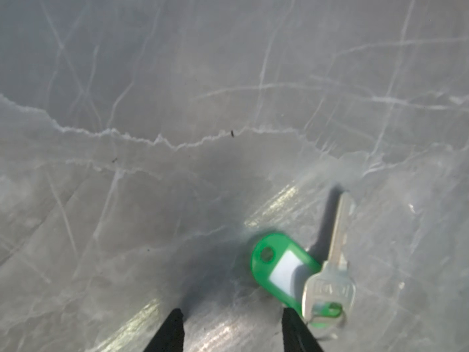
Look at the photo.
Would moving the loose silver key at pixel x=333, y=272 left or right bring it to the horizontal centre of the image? left
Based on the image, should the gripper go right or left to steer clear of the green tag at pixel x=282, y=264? left
